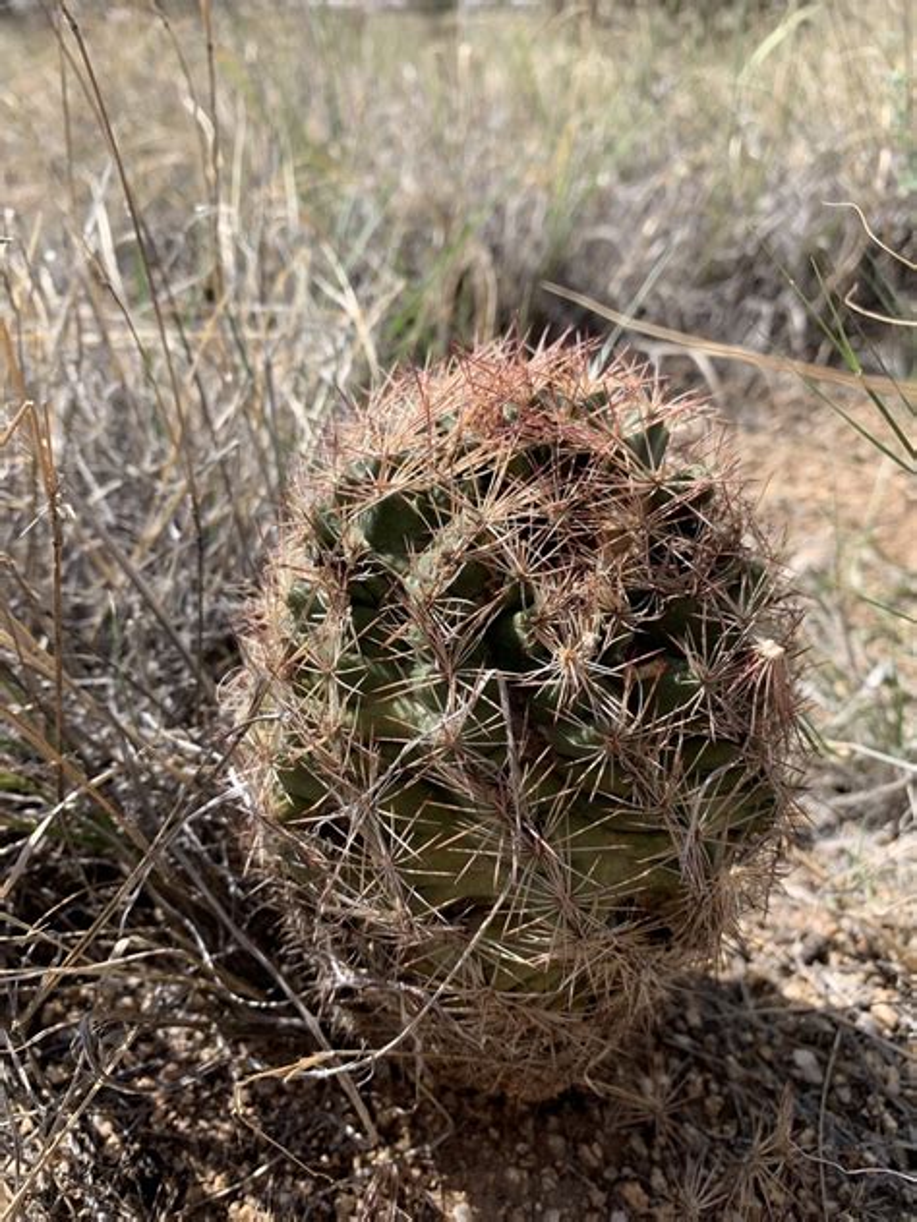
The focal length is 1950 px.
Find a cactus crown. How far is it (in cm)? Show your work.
Position in the image: (519, 706)
Endpoints: (502, 1083), (536, 352)
Size in pixels = sqrt((536 - 502)^2 + (1083 - 352)^2) = 732 px
Real size: about 12.5 cm
Depth = focal length * real size / size in pixels = 1950 * 12.5 / 732 = 33.3 cm
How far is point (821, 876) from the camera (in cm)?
45.8
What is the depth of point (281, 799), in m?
0.347
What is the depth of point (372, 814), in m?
0.332
